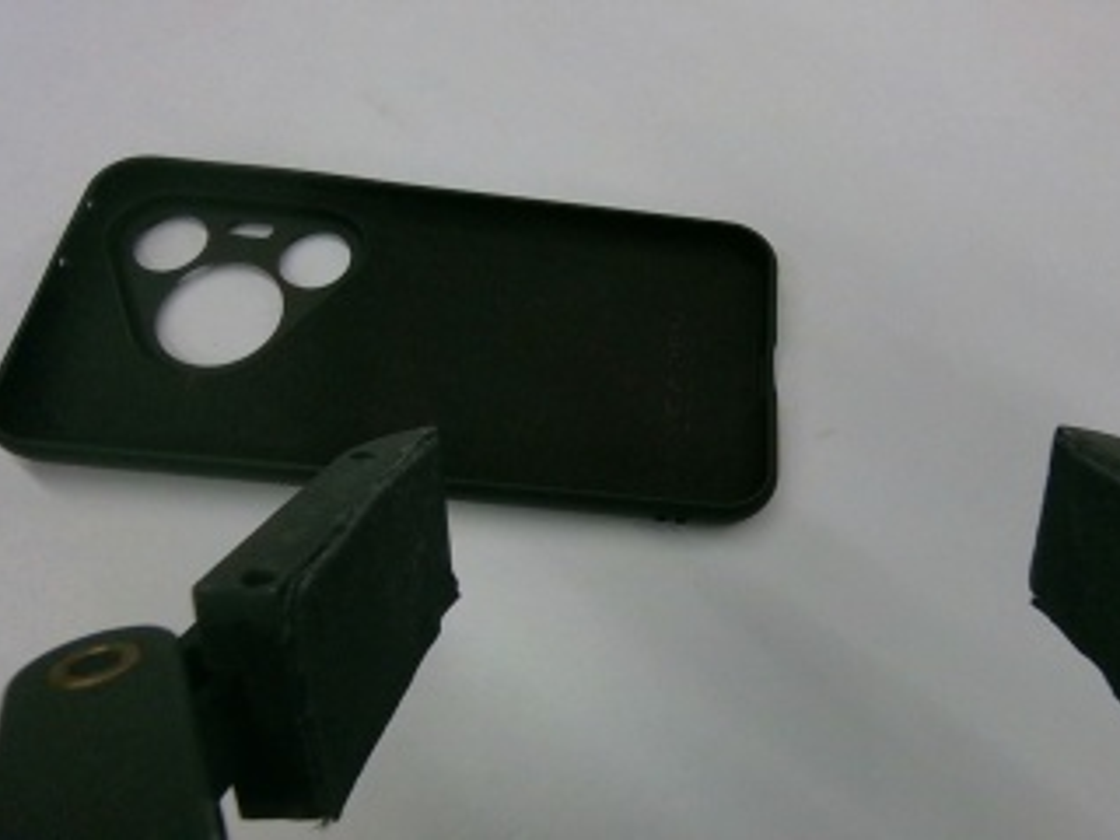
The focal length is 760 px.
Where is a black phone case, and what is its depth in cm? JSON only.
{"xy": [544, 327], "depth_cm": 18.6}
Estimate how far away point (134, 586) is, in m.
0.153
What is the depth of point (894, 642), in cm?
16.1
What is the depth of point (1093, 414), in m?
0.188
